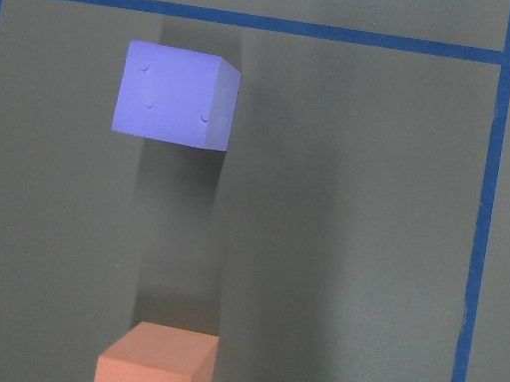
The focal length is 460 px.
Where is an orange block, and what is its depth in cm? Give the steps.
Location: (154, 352)
Edges: (104, 352), (216, 352)
Size in pixels = 216 - 104 = 112 px
Actual size ≈ 7.4 cm
Depth = focal length * actual size / size in pixels = 460 * 7.4 / 112 = 30.4 cm
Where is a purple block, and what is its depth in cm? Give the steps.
Location: (179, 93)
Edges: (121, 84), (233, 106)
Size in pixels = sqrt((233 - 121)^2 + (106 - 84)^2) = 114 px
Actual size ≈ 7.7 cm
Depth = focal length * actual size / size in pixels = 460 * 7.7 / 114 = 31.1 cm
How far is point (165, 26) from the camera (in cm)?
35.6
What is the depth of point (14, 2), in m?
0.364
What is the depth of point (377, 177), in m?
0.343
